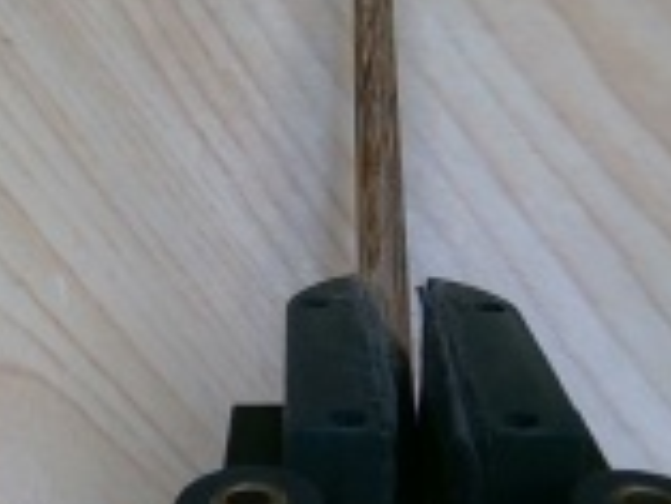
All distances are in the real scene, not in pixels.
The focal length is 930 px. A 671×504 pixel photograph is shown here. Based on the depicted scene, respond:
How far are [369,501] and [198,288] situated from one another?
6.5 cm

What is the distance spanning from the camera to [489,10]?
0.168 meters

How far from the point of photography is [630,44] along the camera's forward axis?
0.549 feet

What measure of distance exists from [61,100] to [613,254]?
0.092 meters

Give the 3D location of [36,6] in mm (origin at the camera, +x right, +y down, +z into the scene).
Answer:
(-51, -41, 160)

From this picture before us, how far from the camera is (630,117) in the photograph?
16.0 cm

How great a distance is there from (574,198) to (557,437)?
8.1cm

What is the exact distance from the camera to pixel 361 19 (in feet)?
0.523

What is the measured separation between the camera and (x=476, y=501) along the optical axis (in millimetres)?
78

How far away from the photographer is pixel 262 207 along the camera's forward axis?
14.6 centimetres

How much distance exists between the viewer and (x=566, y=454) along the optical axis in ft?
0.252

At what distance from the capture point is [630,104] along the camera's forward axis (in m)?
0.161

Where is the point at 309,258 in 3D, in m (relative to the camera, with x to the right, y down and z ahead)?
(-0.004, 0.001, 0.143)

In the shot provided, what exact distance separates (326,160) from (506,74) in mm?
36

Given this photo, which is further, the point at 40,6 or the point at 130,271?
the point at 40,6

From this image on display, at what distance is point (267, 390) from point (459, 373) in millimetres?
49

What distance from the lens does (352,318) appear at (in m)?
0.099

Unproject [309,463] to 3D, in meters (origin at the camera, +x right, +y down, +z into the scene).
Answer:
(-0.002, 0.018, 0.079)

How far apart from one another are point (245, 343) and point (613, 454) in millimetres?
56
